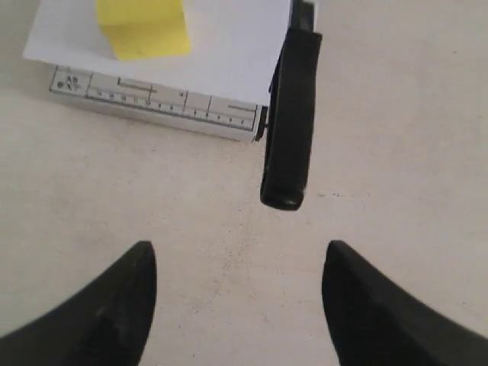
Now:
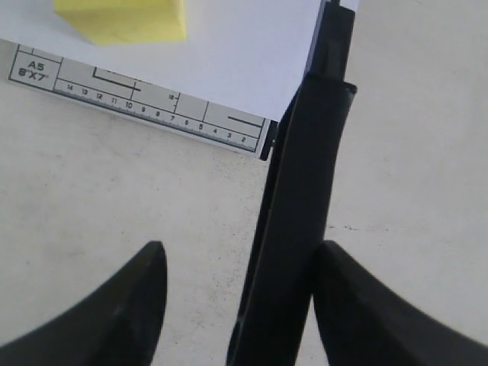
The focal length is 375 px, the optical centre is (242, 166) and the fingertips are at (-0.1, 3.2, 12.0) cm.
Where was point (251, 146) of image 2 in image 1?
[248, 127]
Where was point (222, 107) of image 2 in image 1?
[222, 99]
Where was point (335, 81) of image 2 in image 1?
[307, 33]
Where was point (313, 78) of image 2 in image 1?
[292, 32]
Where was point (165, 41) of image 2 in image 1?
[174, 53]
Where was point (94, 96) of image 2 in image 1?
[120, 99]
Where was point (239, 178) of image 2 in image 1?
[239, 162]
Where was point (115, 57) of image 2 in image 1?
[135, 68]
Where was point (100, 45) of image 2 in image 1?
[123, 60]
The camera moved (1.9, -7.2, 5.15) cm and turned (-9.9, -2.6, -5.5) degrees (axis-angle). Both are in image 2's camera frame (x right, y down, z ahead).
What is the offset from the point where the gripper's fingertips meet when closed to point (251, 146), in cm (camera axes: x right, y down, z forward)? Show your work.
In image 1: (248, 127)
Lens distortion: small
Corrected for the turn = (248, 127) rotated by (9.9, 2.6, 5.5) degrees = (273, 61)
Shift in y = 61 - 146 = -85 px
Pixels from centre = 61 - 166 = -105 px
Depth = (focal length * move down - pixels from centre * move ahead) / shift = (375 * (-7.2) - (-105) * 5.15) / (-85) = (-2700 - (-540.75)) / (-85) = -2159.25 / (-85) = 25.4 cm
Right of the camera = (x - centre x) * depth / focal length = (251 - 242) * 25.4 / 375 = 0.6 cm
Down from the camera = (y - centre y) * depth / focal length = (146 - 166) * 25.4 / 375 = -1.4 cm
Offset = (right, down, depth) - fingertips = (0.6, -1.4, 25.4) - (-0.1, 3.2, 12.0) = (0.7, -4.6, 13.4) cm
Between the fingers? no
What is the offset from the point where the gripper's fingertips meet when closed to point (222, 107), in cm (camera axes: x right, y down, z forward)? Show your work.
In image 1: (222, 99)
Lens distortion: small
Corrected for the turn = (222, 99) rotated by (9.9, 2.6, 5.5) degrees = (249, 29)
Shift in y = 29 - 107 = -78 px
Pixels from centre = 29 - 166 = -137 px
Depth = (focal length * move down - pixels from centre * move ahead) / shift = (375 * (-7.2) - (-137) * 5.15) / (-78) = (-2700 - (-705.55)) / (-78) = -1994.45 / (-78) = 25.6 cm
Right of the camera = (x - centre x) * depth / focal length = (222 - 242) * 25.6 / 375 = -1.4 cm
Down from the camera = (y - centre y) * depth / focal length = (107 - 166) * 25.6 / 375 = -4.0 cm
Offset = (right, down, depth) - fingertips = (-1.4, -4.0, 25.6) - (-0.1, 3.2, 12.0) = (-1.3, -7.2, 13.6) cm
Between the fingers? no
